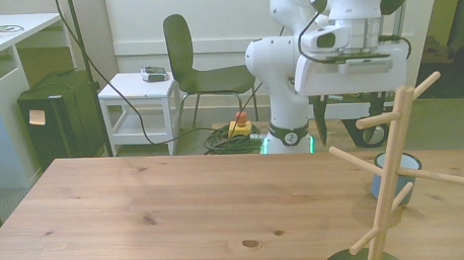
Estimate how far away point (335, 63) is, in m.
0.69
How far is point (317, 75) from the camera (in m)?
0.69
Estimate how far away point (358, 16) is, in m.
0.64
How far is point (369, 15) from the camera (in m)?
0.64
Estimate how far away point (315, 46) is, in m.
0.66
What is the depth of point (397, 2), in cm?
71.3
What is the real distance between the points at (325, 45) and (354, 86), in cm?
9.7
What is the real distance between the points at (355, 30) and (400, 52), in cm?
10.5
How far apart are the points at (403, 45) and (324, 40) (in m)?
0.15
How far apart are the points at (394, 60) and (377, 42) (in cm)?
5.3
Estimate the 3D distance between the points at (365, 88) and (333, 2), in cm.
15.8
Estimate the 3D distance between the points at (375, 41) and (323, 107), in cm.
13.8
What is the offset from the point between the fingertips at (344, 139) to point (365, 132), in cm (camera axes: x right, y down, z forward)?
3.9, -1.4, -0.2
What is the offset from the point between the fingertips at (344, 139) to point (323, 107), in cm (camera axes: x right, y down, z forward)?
-5.1, -5.3, -4.0
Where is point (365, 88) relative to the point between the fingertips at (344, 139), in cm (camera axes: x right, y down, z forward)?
2.0, -8.5, -5.6
